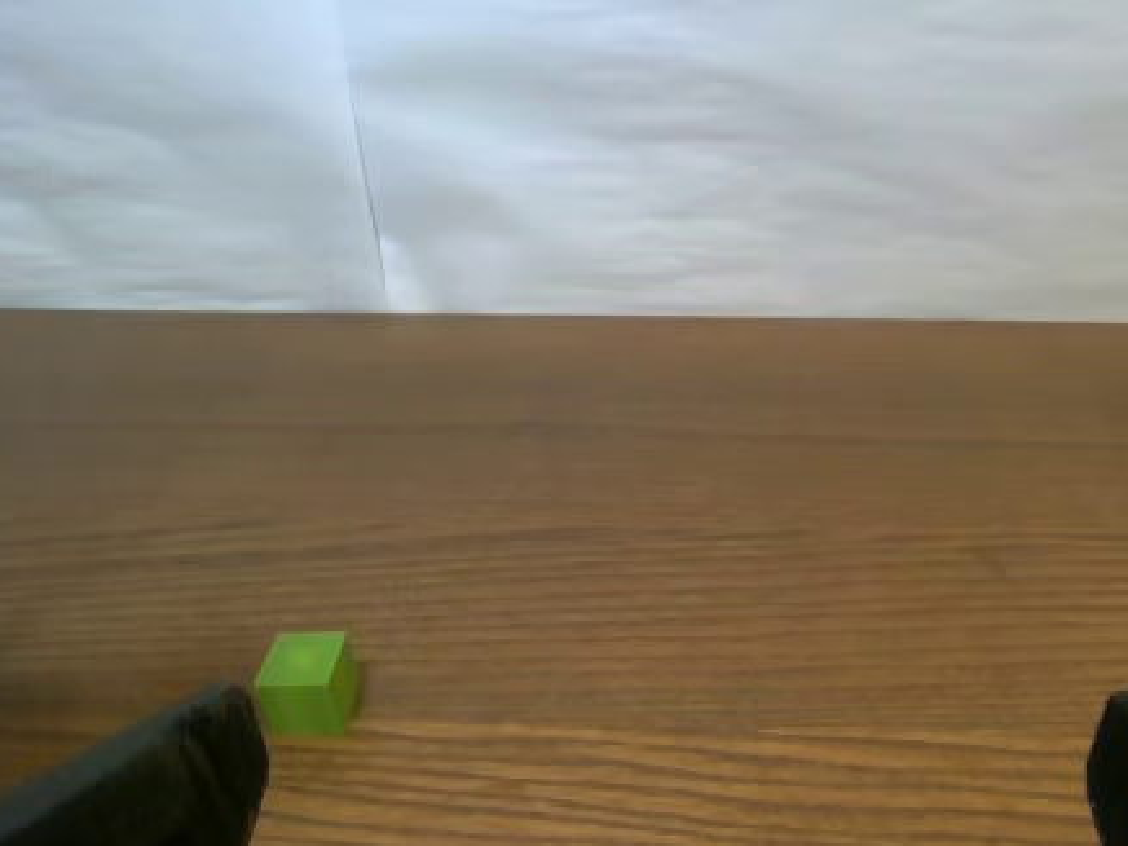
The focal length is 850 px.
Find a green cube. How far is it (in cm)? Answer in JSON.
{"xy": [309, 681], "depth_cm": 29.3}
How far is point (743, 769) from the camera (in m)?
0.29
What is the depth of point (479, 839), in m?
0.27
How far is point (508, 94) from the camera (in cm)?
54.1
